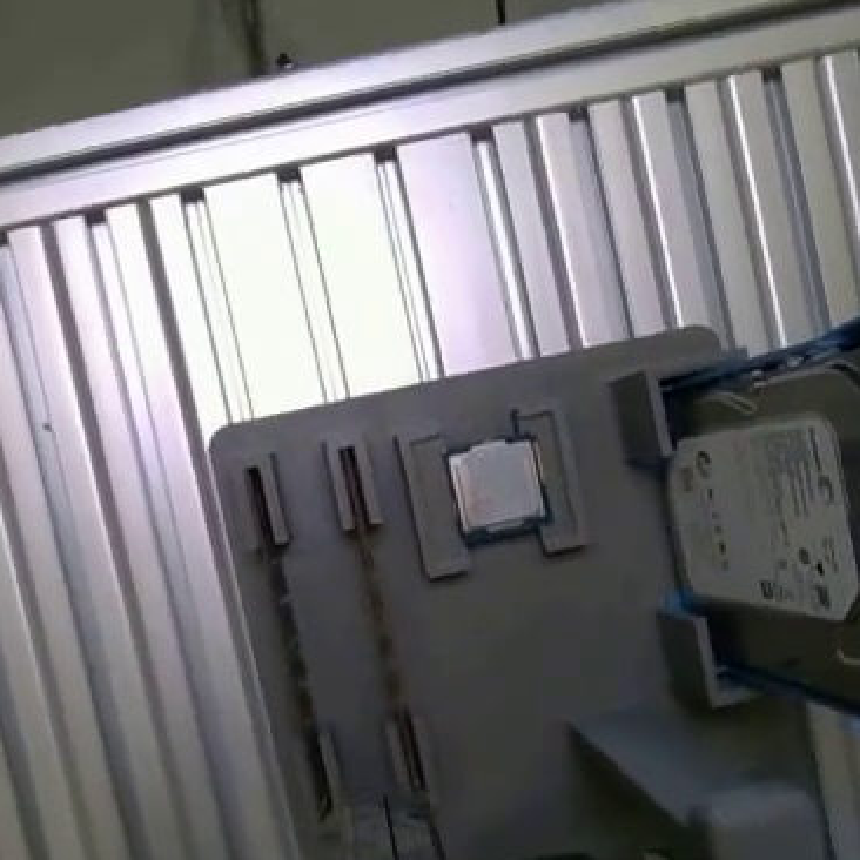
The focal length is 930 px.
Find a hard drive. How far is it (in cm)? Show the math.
Location: (830, 520)
Edge pixels: (820, 340), (858, 714)
Apparent size = √((858 − 820)² + (714 − 340)²) = 376 px
Actual size ≈ 10.7 cm
Depth = focal length × actual size / apparent size = 930 × 10.7 / 376 = 26.5 cm
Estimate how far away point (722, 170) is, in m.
0.368
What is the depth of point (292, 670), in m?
0.368
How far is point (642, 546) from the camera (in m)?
0.366
